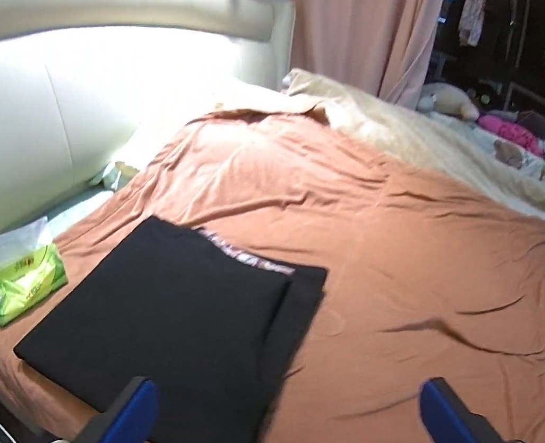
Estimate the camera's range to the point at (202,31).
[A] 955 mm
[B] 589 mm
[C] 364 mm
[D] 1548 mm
[A] 955 mm
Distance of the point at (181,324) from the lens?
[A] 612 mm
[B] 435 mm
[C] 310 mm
[C] 310 mm
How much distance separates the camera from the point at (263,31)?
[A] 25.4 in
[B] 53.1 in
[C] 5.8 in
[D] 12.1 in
[B] 53.1 in
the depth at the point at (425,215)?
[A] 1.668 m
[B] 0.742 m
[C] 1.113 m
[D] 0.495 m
[B] 0.742 m
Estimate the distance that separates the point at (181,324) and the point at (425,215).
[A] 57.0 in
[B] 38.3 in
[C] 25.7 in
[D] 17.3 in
[C] 25.7 in
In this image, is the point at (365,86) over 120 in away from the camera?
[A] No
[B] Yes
[A] No
